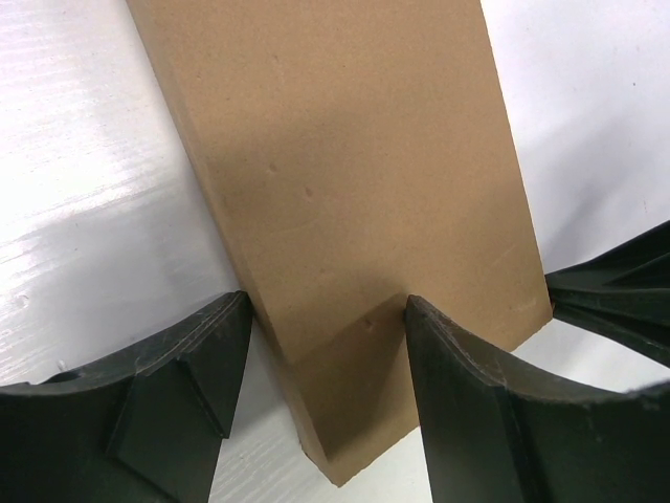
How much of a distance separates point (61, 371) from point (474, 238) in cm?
16.2

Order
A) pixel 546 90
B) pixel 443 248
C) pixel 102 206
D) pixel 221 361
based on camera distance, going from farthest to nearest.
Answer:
pixel 546 90
pixel 443 248
pixel 102 206
pixel 221 361

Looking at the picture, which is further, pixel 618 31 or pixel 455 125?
pixel 618 31

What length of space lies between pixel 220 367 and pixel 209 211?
62 mm

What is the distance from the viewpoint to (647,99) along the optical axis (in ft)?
1.031

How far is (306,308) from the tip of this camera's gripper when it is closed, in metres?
0.012

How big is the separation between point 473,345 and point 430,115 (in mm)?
102

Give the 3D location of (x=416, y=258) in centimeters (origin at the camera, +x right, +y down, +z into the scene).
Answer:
(3.2, 0.2, 16.1)

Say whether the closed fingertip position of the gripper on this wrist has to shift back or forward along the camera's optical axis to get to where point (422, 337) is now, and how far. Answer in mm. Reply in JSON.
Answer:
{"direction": "back", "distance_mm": 34}

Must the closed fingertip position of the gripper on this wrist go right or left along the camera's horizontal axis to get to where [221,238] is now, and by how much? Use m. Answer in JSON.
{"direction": "left", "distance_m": 0.037}

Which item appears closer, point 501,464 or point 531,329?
point 501,464

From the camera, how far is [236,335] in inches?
5.08

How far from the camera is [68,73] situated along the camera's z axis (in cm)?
13.1

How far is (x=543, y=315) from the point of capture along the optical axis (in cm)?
20.4

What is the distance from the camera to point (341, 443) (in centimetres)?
14.9

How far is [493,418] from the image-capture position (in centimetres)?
6.2

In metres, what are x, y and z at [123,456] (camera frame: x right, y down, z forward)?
(-0.034, 0.033, 0.065)

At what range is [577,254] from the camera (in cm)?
26.8

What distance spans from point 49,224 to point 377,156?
0.366ft

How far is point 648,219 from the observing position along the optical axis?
0.319m

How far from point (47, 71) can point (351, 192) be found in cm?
10.4

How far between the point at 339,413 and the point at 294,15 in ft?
0.451

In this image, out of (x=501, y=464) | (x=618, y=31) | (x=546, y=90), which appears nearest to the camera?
(x=501, y=464)

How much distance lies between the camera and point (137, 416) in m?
0.069

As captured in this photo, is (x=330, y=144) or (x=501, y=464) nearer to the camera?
(x=501, y=464)

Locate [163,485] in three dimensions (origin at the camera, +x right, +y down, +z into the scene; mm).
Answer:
(-35, 47, 82)

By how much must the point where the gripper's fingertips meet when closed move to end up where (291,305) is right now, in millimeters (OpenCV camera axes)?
(-10, 1, -13)
